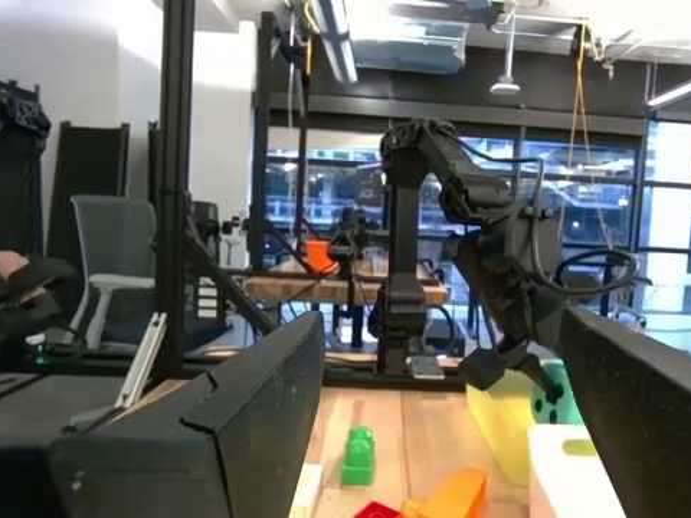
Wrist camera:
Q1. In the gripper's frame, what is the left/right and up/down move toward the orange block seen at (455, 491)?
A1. right by 3.2 cm; down by 30.2 cm

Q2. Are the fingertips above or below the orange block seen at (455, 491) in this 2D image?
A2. above

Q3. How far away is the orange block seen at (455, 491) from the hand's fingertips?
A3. 38.5 cm

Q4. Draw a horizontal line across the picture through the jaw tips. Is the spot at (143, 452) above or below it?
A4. below

